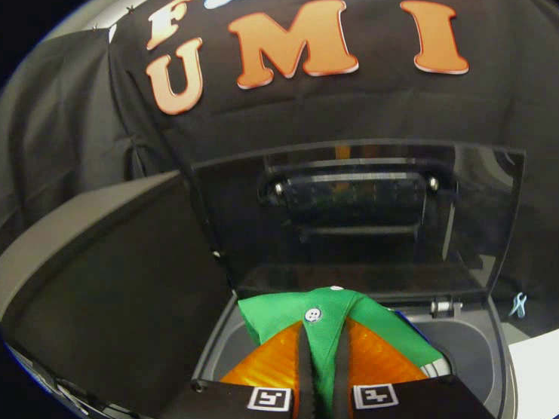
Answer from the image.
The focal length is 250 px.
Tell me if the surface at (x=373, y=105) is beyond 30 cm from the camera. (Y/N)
Y.
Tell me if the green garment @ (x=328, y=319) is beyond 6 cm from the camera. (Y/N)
Y.
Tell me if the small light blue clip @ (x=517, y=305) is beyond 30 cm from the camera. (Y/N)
Y.
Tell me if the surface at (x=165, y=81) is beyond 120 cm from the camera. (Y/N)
N.
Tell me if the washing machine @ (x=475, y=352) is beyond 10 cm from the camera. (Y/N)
Y.
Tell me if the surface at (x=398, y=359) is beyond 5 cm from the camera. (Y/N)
Y.
